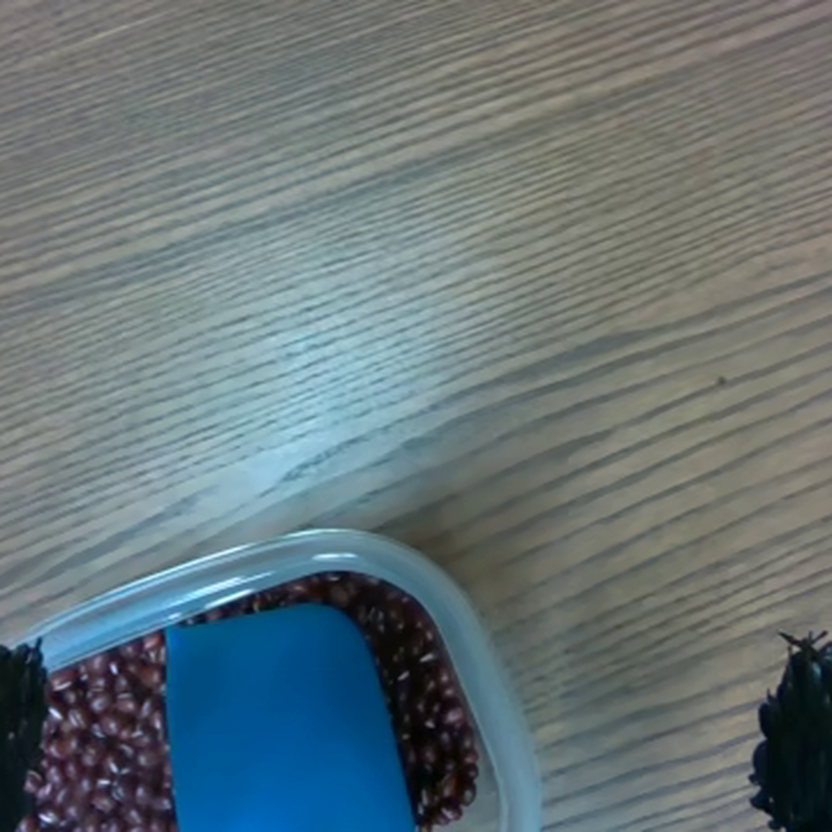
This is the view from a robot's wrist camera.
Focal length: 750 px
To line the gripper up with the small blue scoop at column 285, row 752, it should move 2.8 centimetres left and 6.2 centimetres down.
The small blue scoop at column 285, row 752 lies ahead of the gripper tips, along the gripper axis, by 4.4 centimetres.
